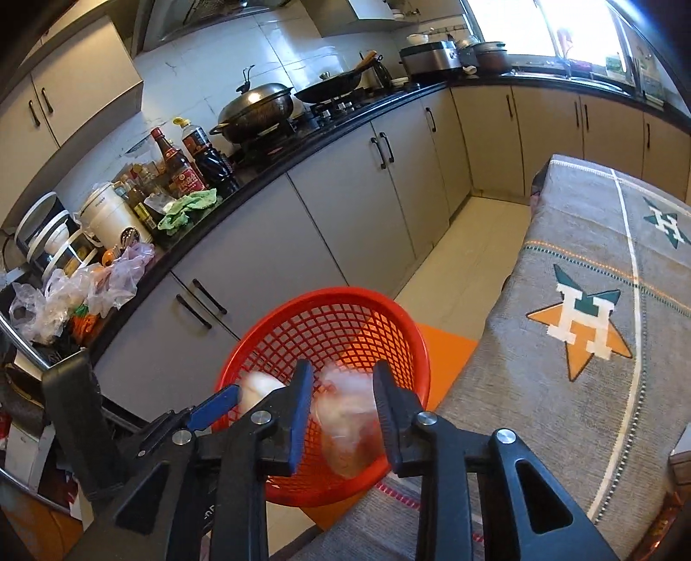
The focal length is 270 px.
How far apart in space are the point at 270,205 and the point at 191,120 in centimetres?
67.5

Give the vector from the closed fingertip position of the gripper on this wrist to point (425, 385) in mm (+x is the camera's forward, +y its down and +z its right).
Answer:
(35, 22, 56)

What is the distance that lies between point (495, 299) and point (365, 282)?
56.0cm

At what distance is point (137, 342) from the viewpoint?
49.9 cm

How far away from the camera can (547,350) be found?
0.475 feet

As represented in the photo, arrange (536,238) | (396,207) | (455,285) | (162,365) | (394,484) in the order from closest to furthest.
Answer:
(394,484), (536,238), (162,365), (396,207), (455,285)

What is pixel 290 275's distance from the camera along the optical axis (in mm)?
762

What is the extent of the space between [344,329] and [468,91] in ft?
4.78

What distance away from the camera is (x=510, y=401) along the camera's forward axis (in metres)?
0.14

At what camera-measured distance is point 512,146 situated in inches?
40.28

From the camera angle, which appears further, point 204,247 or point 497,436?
point 204,247

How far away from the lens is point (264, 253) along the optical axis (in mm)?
680

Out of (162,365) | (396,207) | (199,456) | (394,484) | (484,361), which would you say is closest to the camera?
(199,456)

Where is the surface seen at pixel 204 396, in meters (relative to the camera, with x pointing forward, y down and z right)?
(0.669, 0.290, -0.401)

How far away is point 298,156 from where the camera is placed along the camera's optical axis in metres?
0.65

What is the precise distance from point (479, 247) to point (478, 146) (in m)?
0.61

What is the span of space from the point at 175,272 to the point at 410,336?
1.832ft

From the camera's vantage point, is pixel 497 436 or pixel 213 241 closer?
pixel 497 436

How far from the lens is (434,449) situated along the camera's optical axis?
0.06 metres

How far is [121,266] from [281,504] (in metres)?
0.56

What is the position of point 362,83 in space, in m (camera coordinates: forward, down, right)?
(1.227, -1.322, 0.133)

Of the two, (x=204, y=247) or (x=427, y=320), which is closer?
(x=204, y=247)

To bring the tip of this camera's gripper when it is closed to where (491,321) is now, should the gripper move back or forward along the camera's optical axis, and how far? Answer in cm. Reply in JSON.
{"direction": "forward", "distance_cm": 5.2}

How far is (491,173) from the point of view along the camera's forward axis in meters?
1.26

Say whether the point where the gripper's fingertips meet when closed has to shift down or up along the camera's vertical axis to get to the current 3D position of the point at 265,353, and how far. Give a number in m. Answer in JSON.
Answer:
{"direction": "down", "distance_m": 0.028}

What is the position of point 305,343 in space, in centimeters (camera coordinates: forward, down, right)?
(31.2, 5.5, -4.3)

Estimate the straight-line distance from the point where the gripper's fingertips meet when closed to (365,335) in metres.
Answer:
0.15
